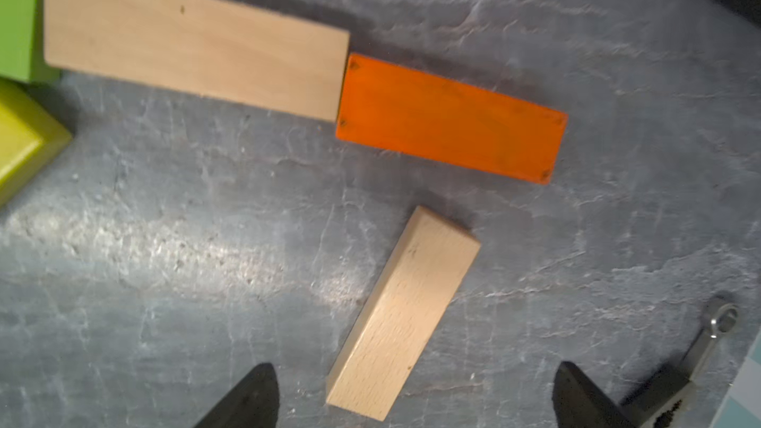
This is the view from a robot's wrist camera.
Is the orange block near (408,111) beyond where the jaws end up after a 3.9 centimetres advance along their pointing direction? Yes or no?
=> yes
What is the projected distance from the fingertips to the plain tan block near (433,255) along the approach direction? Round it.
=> 6 centimetres
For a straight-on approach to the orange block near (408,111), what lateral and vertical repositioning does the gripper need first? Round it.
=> left: 0 centimetres; up: 5 centimetres
